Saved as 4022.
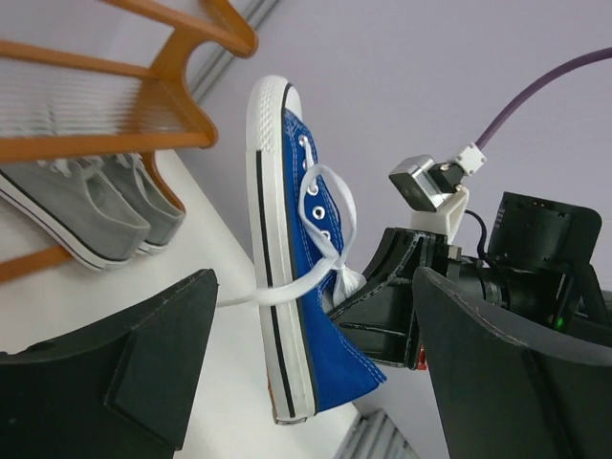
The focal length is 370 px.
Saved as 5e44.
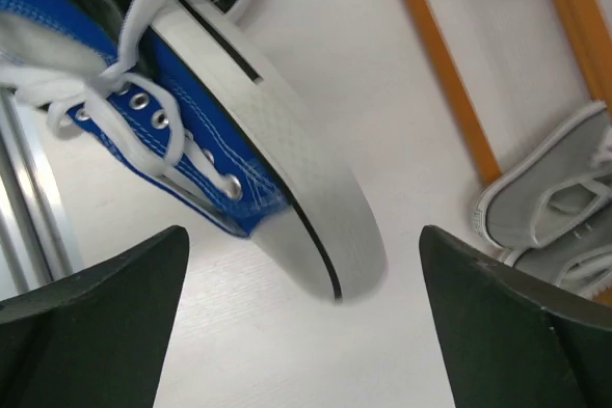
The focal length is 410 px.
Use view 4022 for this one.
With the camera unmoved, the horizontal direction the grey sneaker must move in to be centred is right.
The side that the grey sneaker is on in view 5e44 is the right.
